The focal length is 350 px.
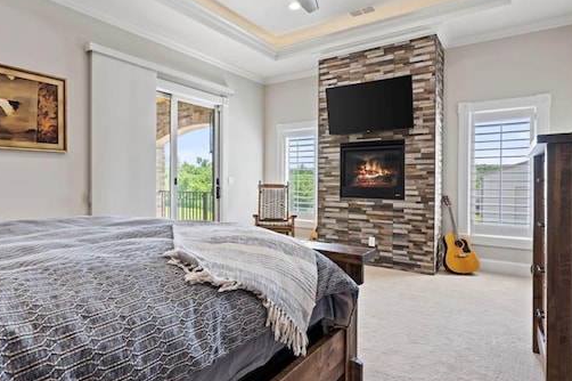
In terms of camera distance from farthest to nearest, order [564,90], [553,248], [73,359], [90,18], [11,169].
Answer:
[564,90]
[90,18]
[11,169]
[553,248]
[73,359]

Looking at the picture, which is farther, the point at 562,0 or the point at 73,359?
the point at 562,0

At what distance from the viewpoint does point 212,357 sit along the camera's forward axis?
2.96ft

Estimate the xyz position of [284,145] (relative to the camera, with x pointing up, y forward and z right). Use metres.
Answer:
(0.77, 5.92, -0.04)

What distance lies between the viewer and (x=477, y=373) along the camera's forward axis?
2056mm

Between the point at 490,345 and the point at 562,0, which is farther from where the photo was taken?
the point at 562,0

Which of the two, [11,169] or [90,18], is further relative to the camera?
[90,18]

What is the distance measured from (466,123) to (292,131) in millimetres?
2515

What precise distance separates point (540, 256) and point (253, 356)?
195 centimetres

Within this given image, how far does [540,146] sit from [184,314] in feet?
5.39

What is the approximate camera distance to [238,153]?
548 centimetres

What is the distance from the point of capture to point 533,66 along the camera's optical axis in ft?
13.4

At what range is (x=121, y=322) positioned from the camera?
2.44ft

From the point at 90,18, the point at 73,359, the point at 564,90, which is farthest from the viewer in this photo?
the point at 564,90

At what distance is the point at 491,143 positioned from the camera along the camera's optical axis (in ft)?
14.2

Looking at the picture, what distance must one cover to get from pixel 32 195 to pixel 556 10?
5.39m

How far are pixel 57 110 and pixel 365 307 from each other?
10.7 ft

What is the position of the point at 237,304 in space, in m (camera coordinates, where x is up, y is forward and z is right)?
(-0.33, 1.03, -0.14)

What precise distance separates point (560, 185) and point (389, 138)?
10.8 ft

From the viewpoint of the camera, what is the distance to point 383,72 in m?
4.49

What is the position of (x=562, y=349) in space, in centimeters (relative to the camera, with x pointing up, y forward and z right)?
(-54, 132, 94)

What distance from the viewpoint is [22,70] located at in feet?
9.19

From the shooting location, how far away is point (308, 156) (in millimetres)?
5737
